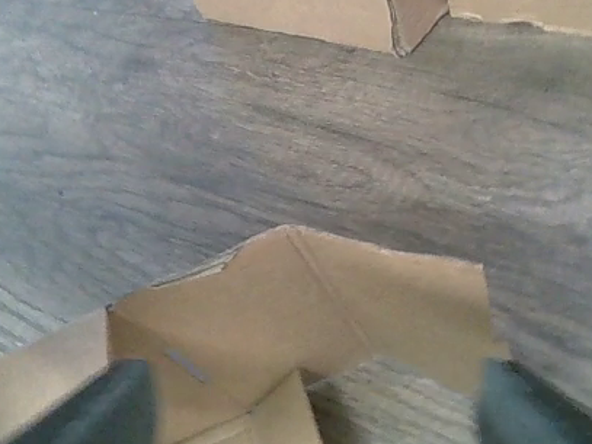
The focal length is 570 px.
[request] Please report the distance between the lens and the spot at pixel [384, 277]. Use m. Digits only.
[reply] 0.176
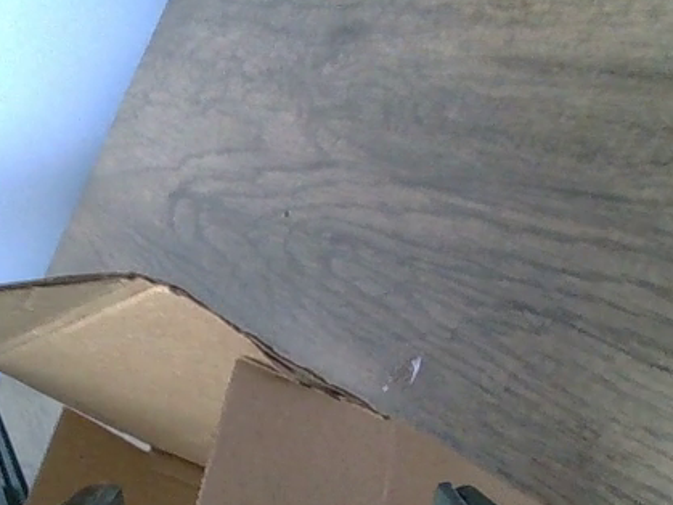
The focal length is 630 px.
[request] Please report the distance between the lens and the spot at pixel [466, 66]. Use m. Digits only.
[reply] 0.320
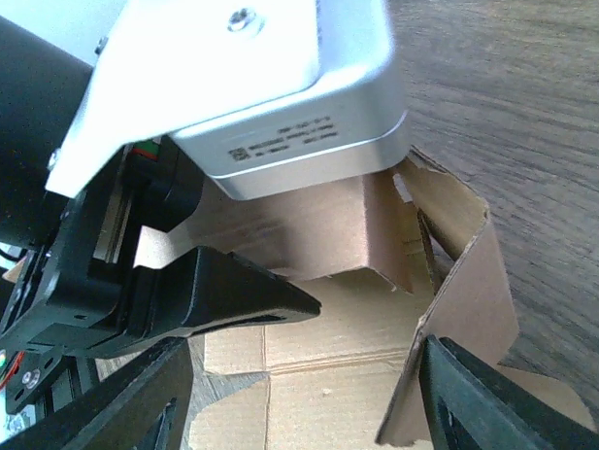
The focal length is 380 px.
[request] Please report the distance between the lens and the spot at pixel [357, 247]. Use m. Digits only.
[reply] 0.112
